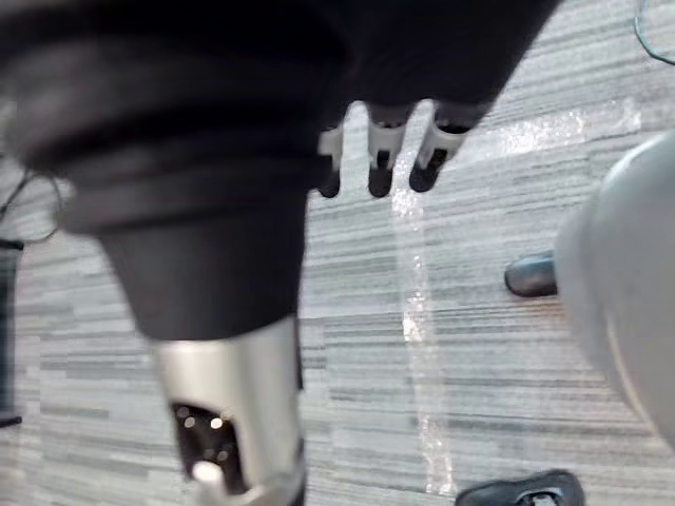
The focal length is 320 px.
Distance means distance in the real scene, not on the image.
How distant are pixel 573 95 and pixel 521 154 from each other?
0.113 m

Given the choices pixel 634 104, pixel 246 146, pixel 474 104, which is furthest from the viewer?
pixel 634 104

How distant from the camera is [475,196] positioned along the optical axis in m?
0.539

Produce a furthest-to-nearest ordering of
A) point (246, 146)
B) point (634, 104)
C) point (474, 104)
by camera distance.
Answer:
point (634, 104) → point (474, 104) → point (246, 146)

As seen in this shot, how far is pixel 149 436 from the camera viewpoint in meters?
0.765

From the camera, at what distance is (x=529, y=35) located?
69 mm

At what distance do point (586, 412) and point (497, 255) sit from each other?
0.901 ft

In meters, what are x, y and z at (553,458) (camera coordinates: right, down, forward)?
(0.355, 0.305, 0.498)

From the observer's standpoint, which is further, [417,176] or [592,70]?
[592,70]

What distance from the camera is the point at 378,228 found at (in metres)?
0.600

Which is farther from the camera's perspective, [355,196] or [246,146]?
[355,196]

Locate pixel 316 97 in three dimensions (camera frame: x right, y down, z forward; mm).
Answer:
(-2, -27, 51)

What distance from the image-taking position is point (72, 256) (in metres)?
0.899

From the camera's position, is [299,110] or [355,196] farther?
[355,196]

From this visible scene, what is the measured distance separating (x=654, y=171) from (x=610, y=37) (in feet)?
1.604

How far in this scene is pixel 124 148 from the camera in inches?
1.59

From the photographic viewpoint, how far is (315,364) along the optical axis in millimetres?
636

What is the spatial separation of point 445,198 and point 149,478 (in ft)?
3.007

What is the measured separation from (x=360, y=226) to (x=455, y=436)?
40.8cm

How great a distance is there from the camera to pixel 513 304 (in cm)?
52.1

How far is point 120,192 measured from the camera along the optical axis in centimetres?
4.3

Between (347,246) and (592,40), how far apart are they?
50.9cm

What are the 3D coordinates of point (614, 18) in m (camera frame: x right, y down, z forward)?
(0.446, -0.385, 0.478)
